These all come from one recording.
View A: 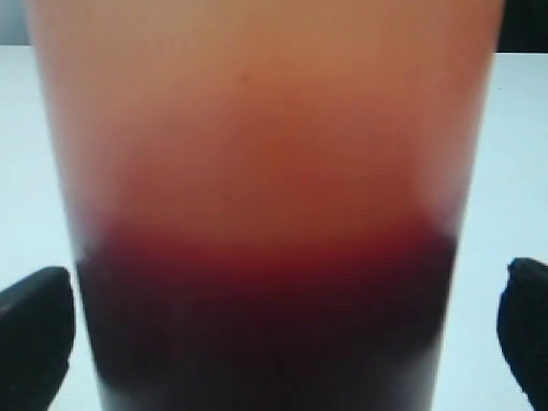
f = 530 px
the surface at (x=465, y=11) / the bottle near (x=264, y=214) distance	33 millimeters
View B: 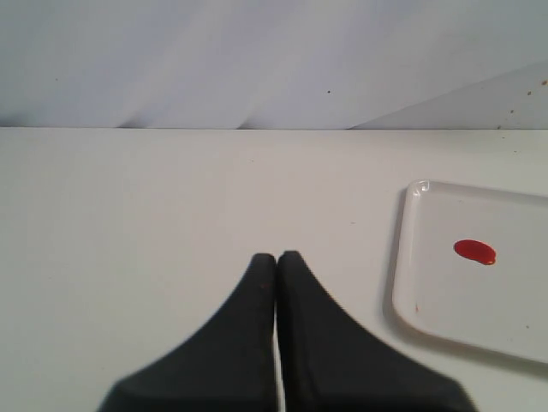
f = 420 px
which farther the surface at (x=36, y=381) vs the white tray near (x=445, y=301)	the white tray near (x=445, y=301)
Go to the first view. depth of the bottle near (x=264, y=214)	62 millimeters
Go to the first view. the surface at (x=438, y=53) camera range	60 millimeters
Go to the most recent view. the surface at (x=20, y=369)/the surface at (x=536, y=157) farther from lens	the surface at (x=536, y=157)
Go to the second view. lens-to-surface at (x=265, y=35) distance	627 millimeters
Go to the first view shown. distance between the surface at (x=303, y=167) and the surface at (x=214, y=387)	36 millimeters
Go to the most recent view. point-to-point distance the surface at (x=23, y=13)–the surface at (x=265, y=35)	354 millimeters
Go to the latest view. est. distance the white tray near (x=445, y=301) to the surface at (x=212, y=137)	456 millimeters
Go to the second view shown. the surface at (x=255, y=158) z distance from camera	637 millimeters
